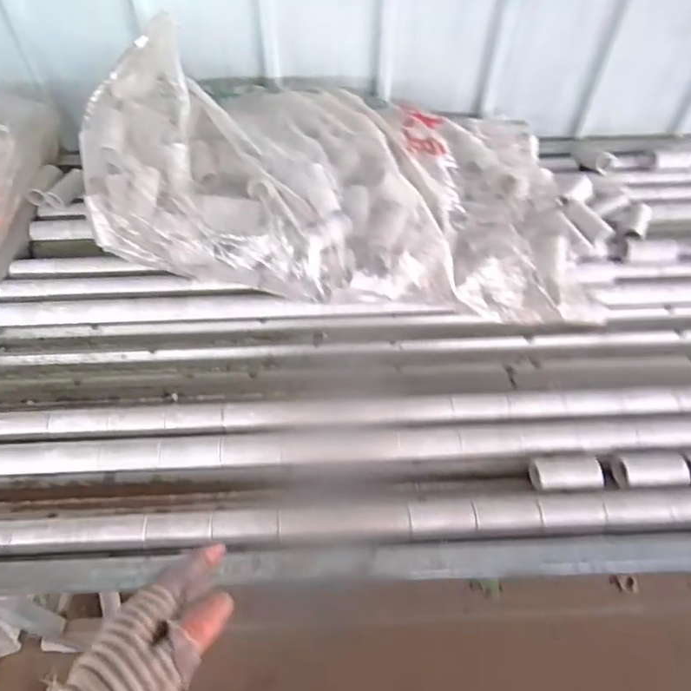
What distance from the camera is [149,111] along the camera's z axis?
2.762 ft

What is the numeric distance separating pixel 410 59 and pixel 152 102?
19.16 inches

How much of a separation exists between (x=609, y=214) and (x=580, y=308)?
10.75 inches

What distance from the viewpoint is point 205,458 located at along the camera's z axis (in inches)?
28.65

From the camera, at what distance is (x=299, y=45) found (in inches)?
38.42

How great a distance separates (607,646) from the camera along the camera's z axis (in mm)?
1267

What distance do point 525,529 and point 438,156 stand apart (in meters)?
0.597

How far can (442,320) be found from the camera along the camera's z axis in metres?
0.877

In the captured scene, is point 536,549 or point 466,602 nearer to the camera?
point 536,549

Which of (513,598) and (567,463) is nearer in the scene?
(567,463)

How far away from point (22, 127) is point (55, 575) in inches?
29.73

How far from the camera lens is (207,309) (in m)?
0.879

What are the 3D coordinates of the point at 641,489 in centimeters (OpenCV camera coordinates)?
(38.6, 18.6, 72.5)

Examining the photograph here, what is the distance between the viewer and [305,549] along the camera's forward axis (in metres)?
0.660

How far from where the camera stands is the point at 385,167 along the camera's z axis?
848 mm

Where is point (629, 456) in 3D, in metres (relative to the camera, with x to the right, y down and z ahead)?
(0.384, 0.148, 0.748)

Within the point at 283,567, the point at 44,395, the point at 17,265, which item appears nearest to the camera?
the point at 283,567

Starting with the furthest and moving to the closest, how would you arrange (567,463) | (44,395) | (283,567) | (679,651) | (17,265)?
1. (679,651)
2. (17,265)
3. (44,395)
4. (567,463)
5. (283,567)

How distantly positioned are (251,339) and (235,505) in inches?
10.93

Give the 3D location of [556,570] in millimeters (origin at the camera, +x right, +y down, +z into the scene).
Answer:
(246, 262, 653)

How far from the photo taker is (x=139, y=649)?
34.4 cm

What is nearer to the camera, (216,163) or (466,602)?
(216,163)

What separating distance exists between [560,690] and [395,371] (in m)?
0.920
